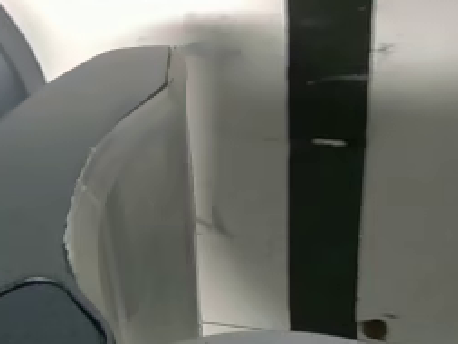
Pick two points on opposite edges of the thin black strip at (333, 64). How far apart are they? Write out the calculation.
Real size ≈ 1.9 cm
Endpoints: (288, 63), (368, 66)
Size in the image = √((368 - 288)² + (66 - 63)²) = 80 px
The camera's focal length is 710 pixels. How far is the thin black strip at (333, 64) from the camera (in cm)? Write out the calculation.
Depth = focal length × real size / size in the image = 710 × 1.9 / 80 = 16.9 cm
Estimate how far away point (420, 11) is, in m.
0.16
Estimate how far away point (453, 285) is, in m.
0.20
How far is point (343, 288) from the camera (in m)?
0.20
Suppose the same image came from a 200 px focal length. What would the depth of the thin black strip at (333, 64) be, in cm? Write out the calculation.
Depth = focal length × real size / size in the image = 200 × 1.9 / 80 = 4.8 cm
